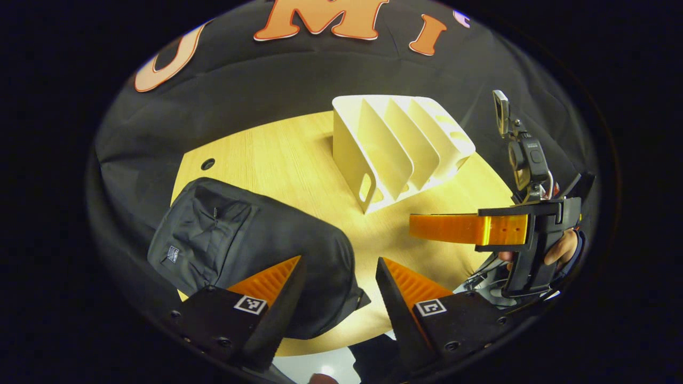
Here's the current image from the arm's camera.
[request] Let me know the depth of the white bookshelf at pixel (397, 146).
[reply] 31.6 cm.
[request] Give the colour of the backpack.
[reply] Black
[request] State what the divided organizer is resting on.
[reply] The divided organizer is on the wooden table.
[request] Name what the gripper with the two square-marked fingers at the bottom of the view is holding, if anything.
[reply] Nothing
